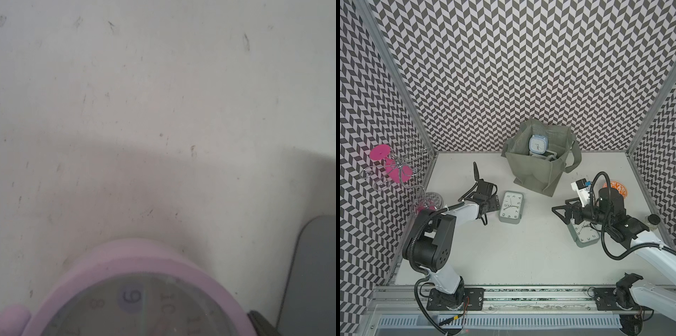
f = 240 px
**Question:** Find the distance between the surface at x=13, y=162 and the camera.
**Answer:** 110 mm

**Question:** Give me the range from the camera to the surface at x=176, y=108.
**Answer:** 138 mm

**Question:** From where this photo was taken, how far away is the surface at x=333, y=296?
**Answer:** 120 mm

